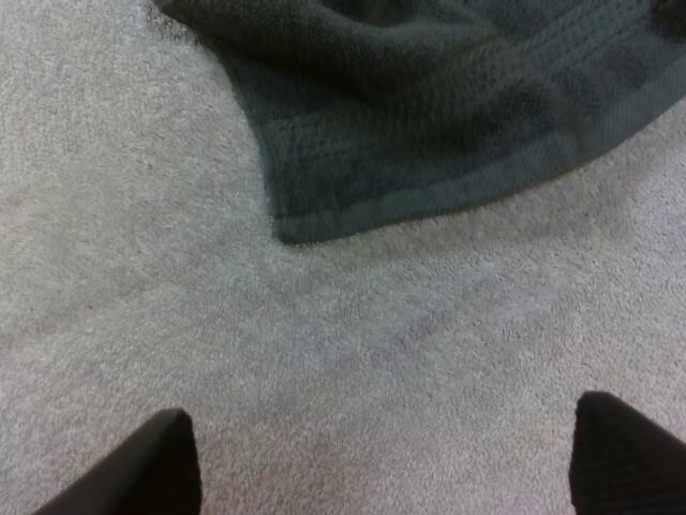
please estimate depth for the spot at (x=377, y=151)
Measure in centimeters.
Looks like 31.3 centimeters.
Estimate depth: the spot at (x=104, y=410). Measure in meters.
I'd say 0.282 meters.
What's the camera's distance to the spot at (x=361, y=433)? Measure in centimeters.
It's roughly 28.6 centimeters from the lens.
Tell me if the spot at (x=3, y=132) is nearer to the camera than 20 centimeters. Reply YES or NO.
NO
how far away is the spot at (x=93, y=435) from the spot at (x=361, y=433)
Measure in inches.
My estimate is 4.5 inches.
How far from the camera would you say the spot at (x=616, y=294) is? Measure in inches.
It's 12.1 inches away.
